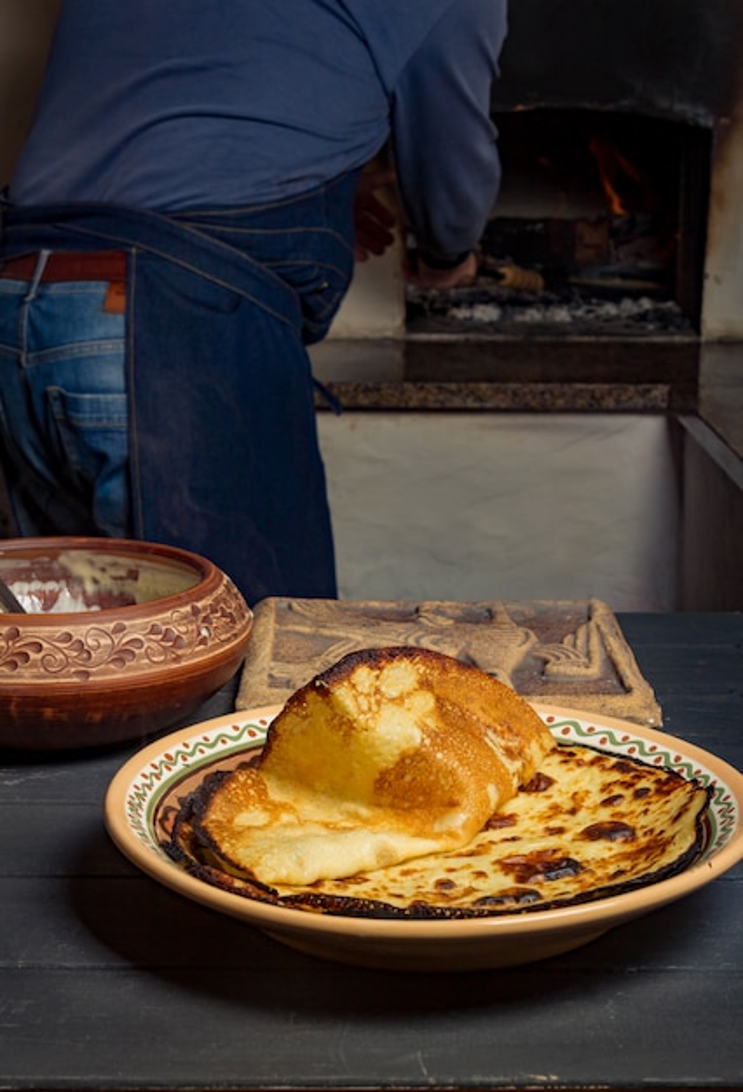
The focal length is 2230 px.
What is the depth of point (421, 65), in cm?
192.0
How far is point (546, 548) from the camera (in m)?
2.601
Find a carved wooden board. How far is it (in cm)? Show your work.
Location: (461, 630)
Edges: (252, 637), (635, 662)
Size in pixels = √((635 - 252)² + (662 - 637)²) = 384 px
Actual size ≈ 26.1 cm
Distance = focal length × actual size / size in pixels = 2230 × 26.1 / 384 = 151.6 cm
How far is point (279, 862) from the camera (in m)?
1.204
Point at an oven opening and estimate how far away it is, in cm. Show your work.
Location: (585, 231)
Edges: (410, 332), (710, 147)
Size in pixels = √((710 - 410)² + (332 - 147)²) = 352 px
Actual size ≈ 48.9 cm
Distance = focal length × actual size / size in pixels = 2230 × 48.9 / 352 = 309.8 cm
